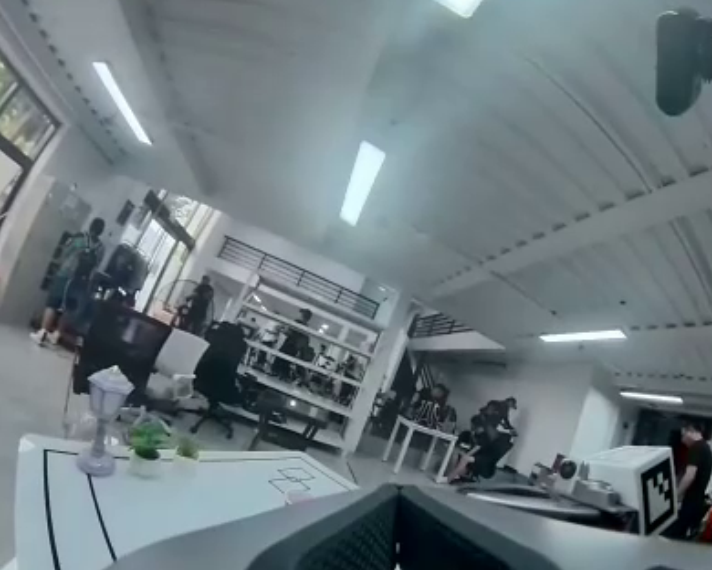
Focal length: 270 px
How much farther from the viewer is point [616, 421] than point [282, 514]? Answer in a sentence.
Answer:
Relative to point [282, 514], point [616, 421] is further back by 346 centimeters.
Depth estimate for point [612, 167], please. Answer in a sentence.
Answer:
The z-distance from the camera to point [612, 167] is 138 centimeters.
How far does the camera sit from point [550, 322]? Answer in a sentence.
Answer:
The camera sees point [550, 322] at a depth of 342 centimeters.
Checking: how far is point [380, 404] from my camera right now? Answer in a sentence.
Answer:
Point [380, 404] lies at roughly 446 centimeters from the camera.
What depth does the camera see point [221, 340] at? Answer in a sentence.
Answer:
The picture puts point [221, 340] at a depth of 290 centimeters.
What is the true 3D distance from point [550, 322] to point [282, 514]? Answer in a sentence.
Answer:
As the crow flies, point [550, 322] to point [282, 514] is 441 centimeters.
